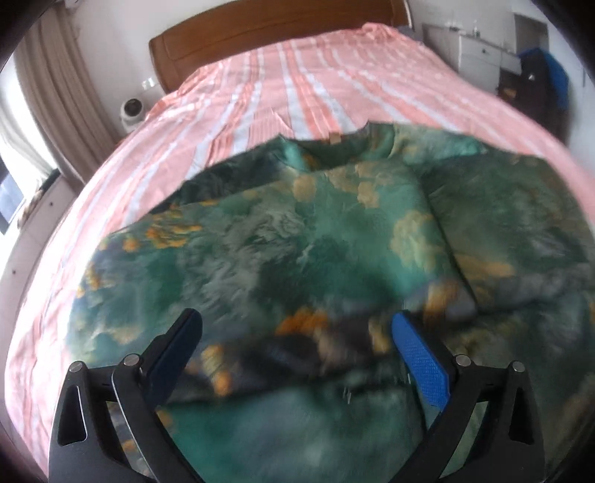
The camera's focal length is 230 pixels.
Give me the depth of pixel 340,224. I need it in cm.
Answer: 20.1
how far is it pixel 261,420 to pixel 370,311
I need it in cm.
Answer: 10.1
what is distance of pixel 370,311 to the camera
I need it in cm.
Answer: 14.7
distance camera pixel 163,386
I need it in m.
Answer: 0.062
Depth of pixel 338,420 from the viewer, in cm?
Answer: 10.3
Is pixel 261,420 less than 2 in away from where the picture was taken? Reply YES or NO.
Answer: NO
